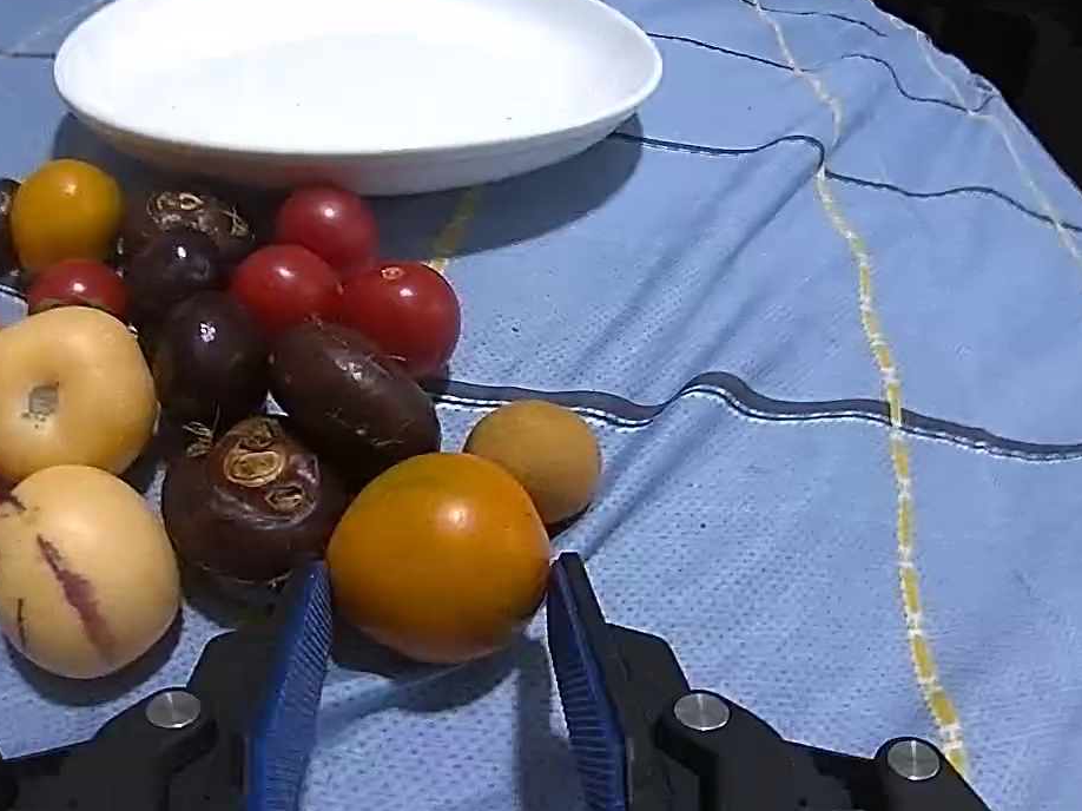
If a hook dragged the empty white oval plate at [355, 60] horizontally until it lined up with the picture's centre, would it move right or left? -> right
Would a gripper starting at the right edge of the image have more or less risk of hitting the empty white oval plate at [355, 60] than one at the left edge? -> less
